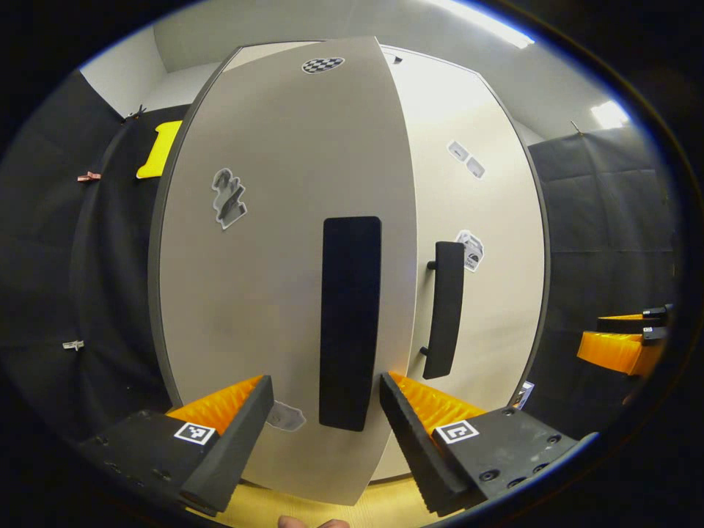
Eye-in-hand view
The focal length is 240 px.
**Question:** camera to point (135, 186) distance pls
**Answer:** It's 0.525m away.

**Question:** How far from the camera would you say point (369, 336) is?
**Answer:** I'd say 0.134m.

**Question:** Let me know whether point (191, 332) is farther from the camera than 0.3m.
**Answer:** No.

